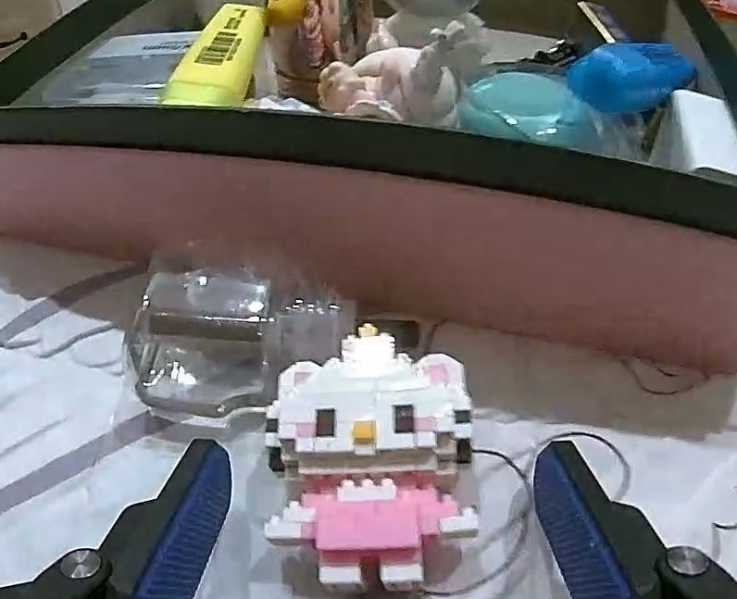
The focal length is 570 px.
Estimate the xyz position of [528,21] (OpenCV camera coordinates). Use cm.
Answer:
(8.9, -15.6, 28.4)

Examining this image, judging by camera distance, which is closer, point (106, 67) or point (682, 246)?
point (682, 246)

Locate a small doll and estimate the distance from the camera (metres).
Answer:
[400,85], 0.164 metres

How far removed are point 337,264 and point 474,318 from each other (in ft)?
0.128

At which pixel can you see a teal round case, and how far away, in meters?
(525,108), 0.172 meters

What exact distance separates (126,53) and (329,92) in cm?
12.3

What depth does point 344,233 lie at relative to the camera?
14.1cm

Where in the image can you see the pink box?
(391,238)

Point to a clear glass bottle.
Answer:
(224, 344)

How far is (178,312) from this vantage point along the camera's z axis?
0.138 meters

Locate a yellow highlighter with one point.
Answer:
(217, 55)

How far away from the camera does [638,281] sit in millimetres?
125

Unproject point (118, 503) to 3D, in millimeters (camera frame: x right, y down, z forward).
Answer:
(-61, 49, 124)

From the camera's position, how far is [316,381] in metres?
0.113

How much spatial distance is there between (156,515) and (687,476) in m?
0.118

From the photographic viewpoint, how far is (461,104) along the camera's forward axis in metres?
0.175

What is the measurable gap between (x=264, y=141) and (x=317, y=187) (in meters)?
0.017

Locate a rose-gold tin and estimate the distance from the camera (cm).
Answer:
(321, 30), 20.9 cm

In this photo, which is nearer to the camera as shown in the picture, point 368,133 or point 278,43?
point 368,133

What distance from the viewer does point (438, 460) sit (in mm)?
105

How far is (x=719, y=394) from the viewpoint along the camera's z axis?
0.132 meters

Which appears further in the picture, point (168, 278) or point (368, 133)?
point (168, 278)

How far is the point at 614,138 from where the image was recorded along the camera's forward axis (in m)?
0.160
